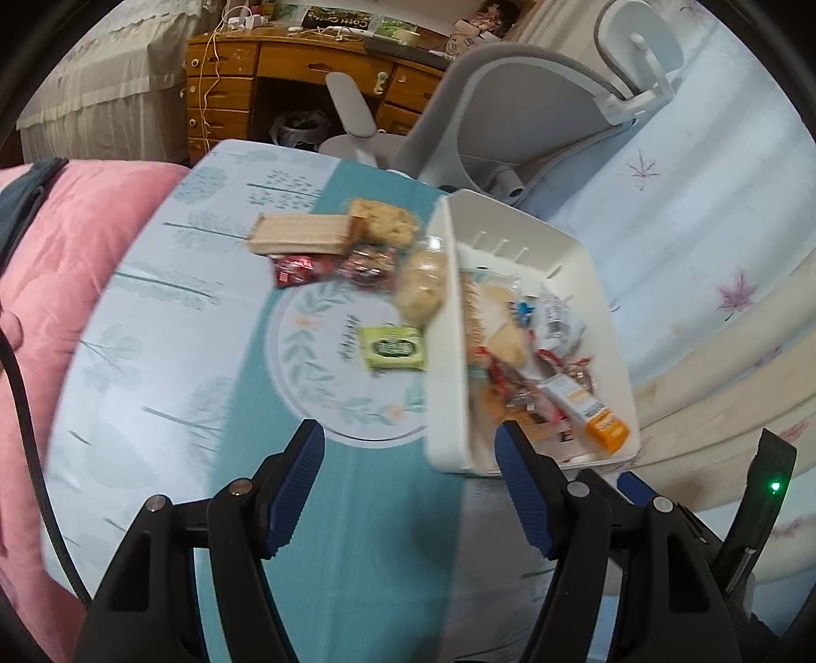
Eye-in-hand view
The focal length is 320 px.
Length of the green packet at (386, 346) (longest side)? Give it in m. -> 0.063 metres
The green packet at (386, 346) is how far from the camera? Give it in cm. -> 30.4 centimetres
